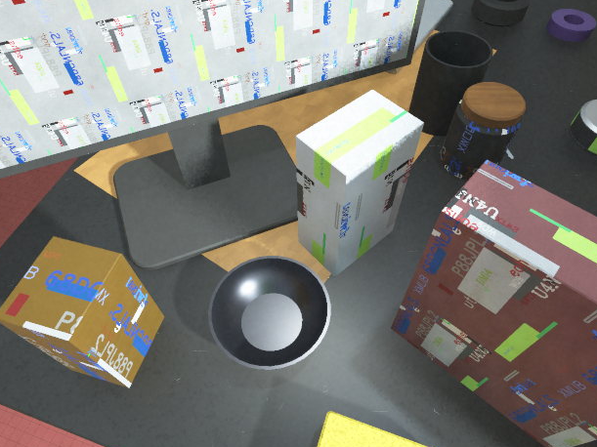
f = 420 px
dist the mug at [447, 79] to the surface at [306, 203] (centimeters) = 25.3
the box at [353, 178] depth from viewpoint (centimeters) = 33.4
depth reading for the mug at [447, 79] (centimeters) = 51.1
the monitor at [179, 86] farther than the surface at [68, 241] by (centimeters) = 5.8
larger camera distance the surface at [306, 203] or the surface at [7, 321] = surface at [306, 203]
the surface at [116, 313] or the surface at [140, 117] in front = surface at [116, 313]
